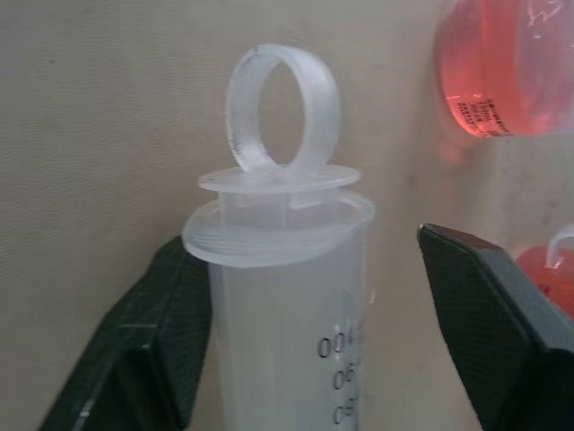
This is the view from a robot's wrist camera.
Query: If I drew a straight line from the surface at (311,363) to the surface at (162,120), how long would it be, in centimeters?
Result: 7.0 cm.
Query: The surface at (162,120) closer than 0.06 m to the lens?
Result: No.
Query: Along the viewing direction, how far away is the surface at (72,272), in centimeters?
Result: 8.3 cm.
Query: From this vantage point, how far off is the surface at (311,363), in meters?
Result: 0.085 m.
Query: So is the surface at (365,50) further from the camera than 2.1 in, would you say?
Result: Yes.
